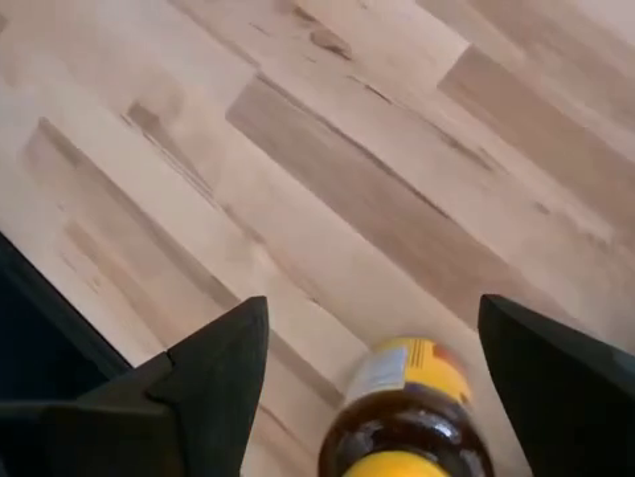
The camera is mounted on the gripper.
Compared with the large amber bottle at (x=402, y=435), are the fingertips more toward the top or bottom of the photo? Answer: Top
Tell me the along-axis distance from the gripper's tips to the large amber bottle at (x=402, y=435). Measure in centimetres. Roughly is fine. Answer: Approx. 3 centimetres
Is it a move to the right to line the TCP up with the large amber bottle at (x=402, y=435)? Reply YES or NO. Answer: YES
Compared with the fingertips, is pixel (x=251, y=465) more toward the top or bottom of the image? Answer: Bottom
